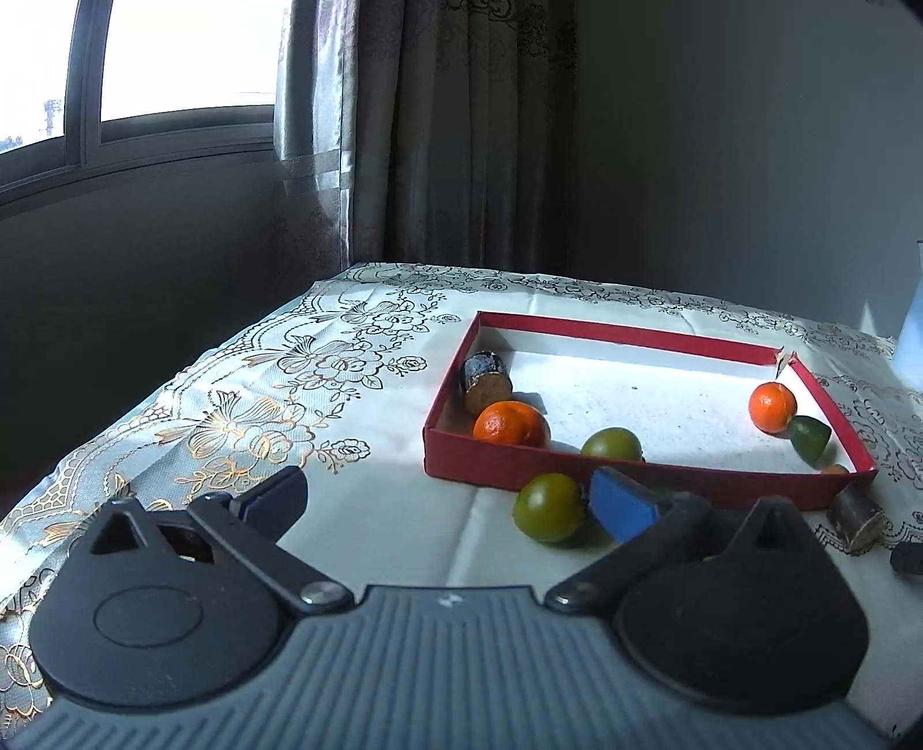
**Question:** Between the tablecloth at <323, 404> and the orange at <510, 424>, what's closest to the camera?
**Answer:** Looks like the orange.

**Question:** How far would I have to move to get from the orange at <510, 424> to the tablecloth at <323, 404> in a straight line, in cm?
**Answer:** approx 14.4 cm

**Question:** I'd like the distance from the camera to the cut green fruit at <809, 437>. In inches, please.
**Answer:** 8.9 in from the camera.

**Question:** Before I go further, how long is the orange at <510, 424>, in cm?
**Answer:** I'd put the orange at <510, 424> at 3.9 cm.

